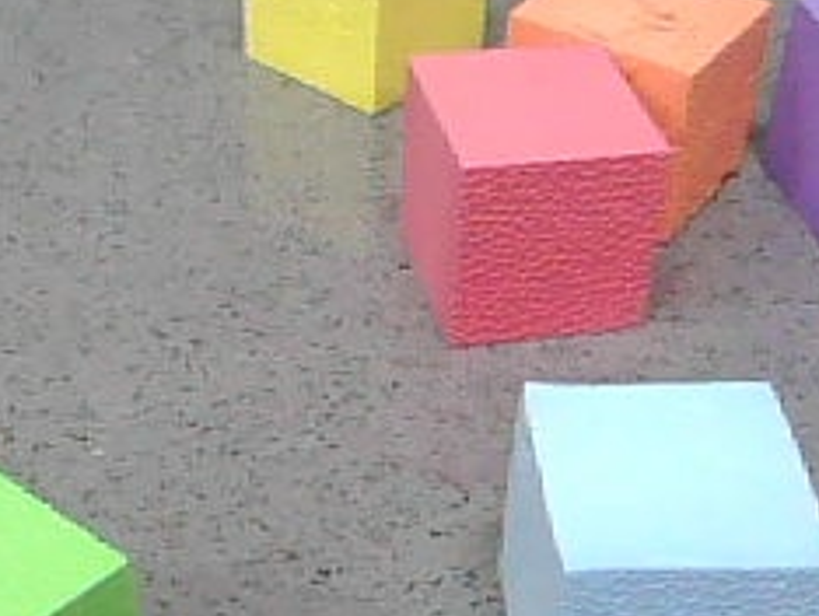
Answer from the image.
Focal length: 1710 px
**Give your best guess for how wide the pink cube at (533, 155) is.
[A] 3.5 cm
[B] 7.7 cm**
B

